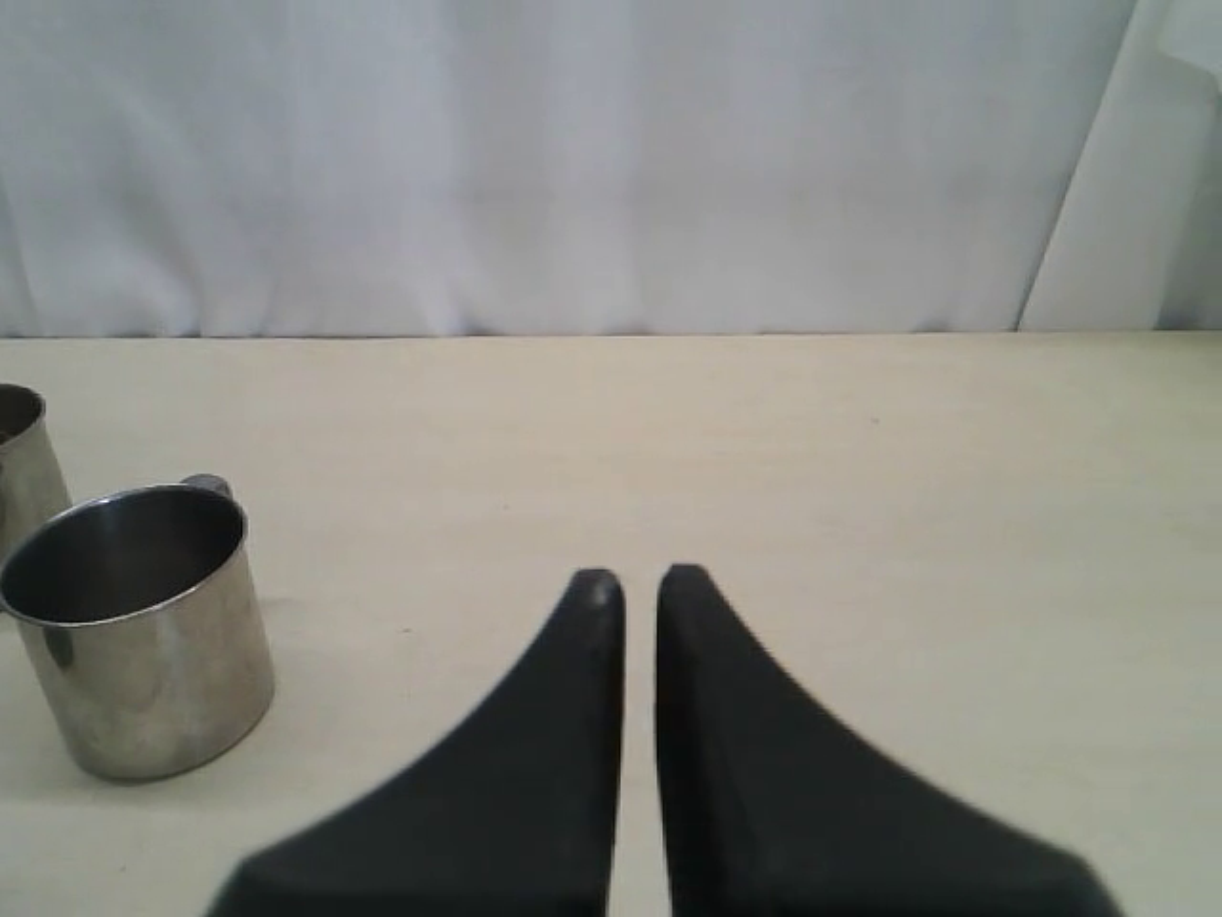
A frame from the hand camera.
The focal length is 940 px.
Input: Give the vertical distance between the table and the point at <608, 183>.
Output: 12cm
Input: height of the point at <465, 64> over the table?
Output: 19cm
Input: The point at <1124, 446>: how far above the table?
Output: 0cm
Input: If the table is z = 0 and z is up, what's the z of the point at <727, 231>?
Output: 8cm
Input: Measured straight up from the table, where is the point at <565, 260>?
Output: 6cm
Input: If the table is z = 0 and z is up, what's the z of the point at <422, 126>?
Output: 16cm
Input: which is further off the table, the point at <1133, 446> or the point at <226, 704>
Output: The point at <226, 704>
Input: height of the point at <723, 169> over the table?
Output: 13cm
